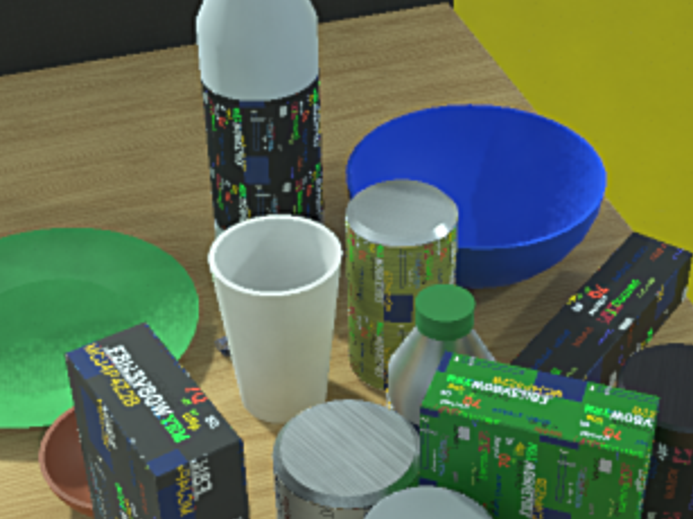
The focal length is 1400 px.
1. From the viewpoint of this shot, is the point at [520, 247] under 60 centimetres away? Format: JSON
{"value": false}
2. So how far away from us is the jar at [691, 452] in this picture, in centimetres? A rough figure will do. Format: JSON
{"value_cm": 70}
3. I want to know how far the cup at [278, 323] is from the jar at [691, 452]. I need it in centimetres. A rough figure will do. Format: JSON
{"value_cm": 24}
4. Which is closer: the cup at [278, 323], the box at [547, 506]? Format: JSON
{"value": "box"}
5. What distance is the point at [592, 515] from the camera at, in centimetres? A rough figure will do. Format: JSON
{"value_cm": 62}
6. Assess if the point at [445, 380] is at a larger distance from the camera than the point at [488, 150]. Format: JSON
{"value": false}
7. Which of these two is further from the camera: the point at [308, 109], the point at [104, 436]? Format: JSON
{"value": "point at [308, 109]"}
8. The point at [66, 116] is how far from the camera, in centimetres? A rough figure will do. Format: JSON
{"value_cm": 114}
